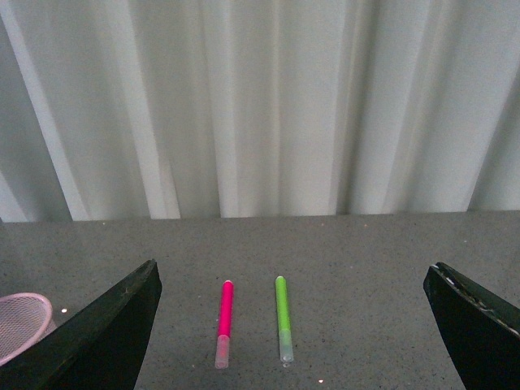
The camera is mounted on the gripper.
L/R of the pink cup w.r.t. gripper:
Left.
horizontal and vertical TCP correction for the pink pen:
Left 0.054 m, then down 0.281 m.
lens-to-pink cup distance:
0.342 m.
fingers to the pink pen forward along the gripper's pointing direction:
0.207 m.
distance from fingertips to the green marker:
0.352 m.
